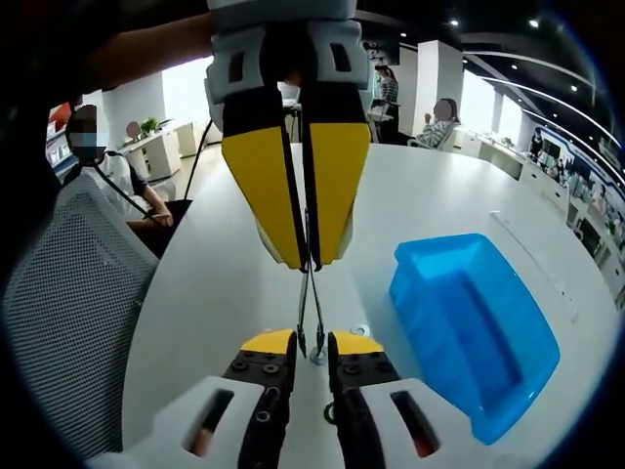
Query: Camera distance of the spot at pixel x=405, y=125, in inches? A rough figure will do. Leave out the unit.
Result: 136
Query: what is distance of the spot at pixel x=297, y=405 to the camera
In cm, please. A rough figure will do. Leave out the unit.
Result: 11
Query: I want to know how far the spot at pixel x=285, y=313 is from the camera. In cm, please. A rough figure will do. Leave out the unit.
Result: 17
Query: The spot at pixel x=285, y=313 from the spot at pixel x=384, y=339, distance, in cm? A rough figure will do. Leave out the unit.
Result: 9
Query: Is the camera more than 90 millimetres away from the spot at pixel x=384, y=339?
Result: yep
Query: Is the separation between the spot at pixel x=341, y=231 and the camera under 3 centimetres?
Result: nope
